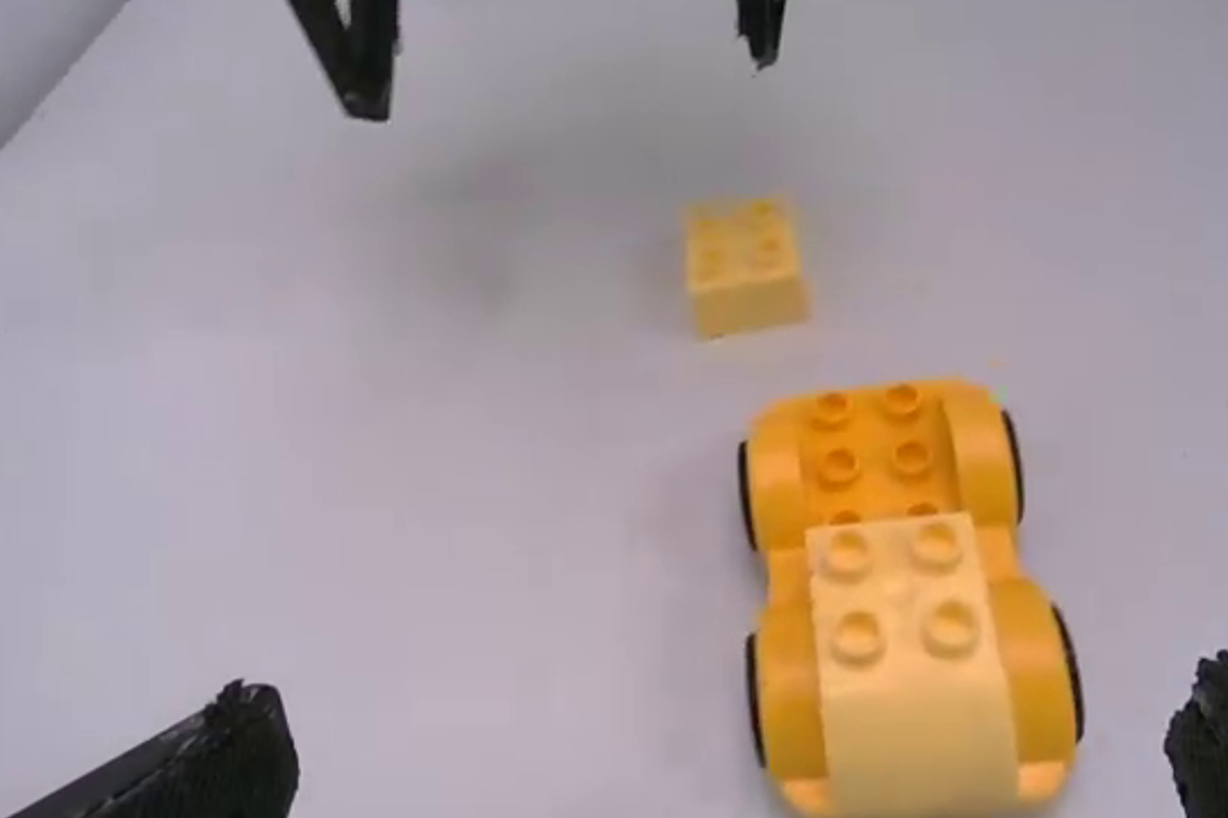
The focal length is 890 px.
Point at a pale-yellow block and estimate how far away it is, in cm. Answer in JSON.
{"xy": [914, 689], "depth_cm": 15.1}
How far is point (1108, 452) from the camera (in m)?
0.214
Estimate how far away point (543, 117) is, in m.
0.345
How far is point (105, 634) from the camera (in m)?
0.234
